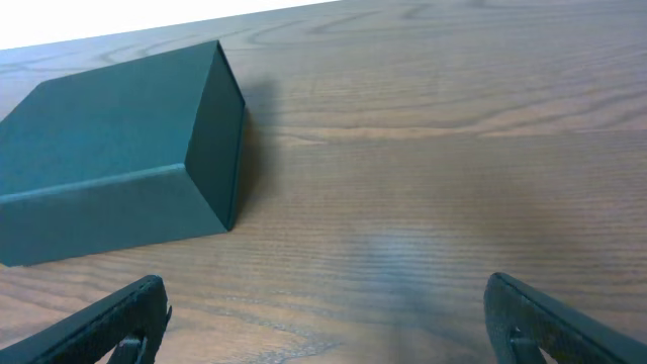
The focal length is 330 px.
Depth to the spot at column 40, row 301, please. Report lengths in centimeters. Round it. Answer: 26 centimeters.
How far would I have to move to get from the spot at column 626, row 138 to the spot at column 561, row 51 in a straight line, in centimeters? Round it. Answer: 14 centimeters.
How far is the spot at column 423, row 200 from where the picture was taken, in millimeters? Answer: 258 millimeters.
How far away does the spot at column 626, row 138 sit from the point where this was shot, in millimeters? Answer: 260 millimeters.
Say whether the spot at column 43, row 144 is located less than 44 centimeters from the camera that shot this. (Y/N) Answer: Y.
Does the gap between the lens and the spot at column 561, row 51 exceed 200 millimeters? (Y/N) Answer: Y.
